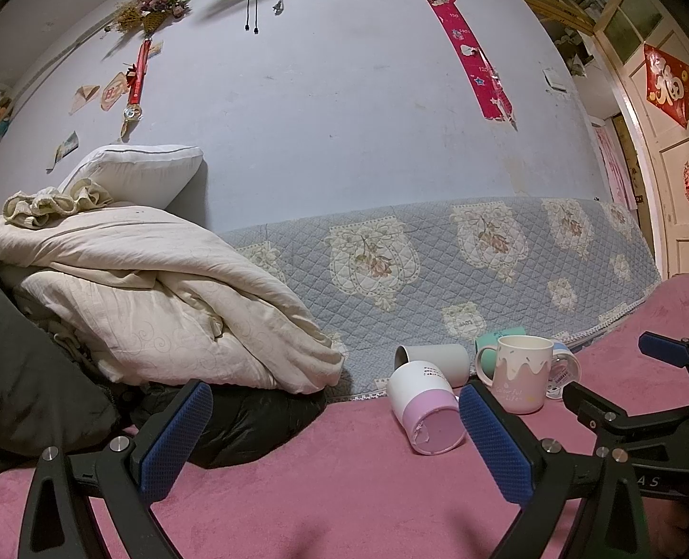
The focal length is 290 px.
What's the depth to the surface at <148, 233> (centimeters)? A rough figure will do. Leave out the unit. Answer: 34
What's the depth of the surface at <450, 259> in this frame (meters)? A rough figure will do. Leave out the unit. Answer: 0.61
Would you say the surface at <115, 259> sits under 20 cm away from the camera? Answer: no
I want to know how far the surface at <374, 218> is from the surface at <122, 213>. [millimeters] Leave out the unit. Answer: 499
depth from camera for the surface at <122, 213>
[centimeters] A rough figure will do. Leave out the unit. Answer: 34
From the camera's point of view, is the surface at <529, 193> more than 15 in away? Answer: yes
